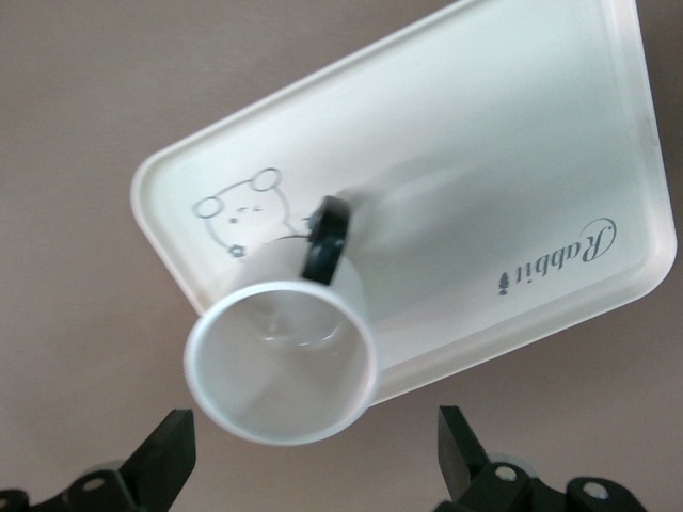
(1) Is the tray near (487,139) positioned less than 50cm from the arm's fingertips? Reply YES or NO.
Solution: YES.
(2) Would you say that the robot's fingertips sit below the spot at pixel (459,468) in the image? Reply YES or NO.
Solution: NO.
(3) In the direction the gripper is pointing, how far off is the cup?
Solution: About 10.9cm.
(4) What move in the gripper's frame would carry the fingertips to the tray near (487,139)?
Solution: Right: 9.7cm, up: 12.8cm and forward: 9.8cm.
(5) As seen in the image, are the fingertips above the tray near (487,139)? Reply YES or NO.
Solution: NO.
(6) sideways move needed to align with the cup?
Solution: Left: 3.1cm.
